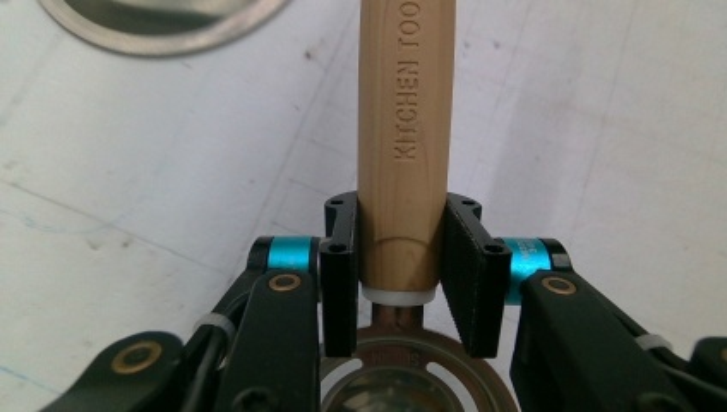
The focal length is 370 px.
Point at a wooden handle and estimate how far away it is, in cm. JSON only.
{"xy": [407, 26], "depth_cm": 8.1}
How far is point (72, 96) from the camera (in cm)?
16.7
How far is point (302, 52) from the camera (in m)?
0.173
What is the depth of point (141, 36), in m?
0.170
